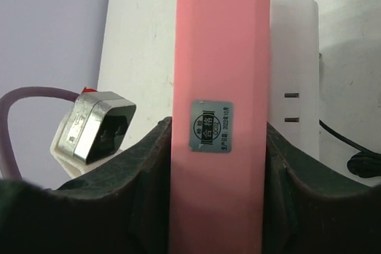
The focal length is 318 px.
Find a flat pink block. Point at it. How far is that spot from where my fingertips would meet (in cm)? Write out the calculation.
Where the fingertips would meet: at (214, 124), depth ≈ 14.9 cm
Flat pink block: at (220, 20), depth ≈ 9.7 cm
Forward = object depth − fingertip depth = 9.7 − 14.9 = -5.2 cm
Right of the fingertips ≈ 0.3 cm
Down from the fingertips ≈ -3.8 cm
Distance = √(forward² + right² + down²) = √((-5.2)² + 0.3² + (-3.8)²) = 6.4 cm
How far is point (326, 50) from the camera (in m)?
0.270
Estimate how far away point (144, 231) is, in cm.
7.7
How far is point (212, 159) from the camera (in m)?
0.098
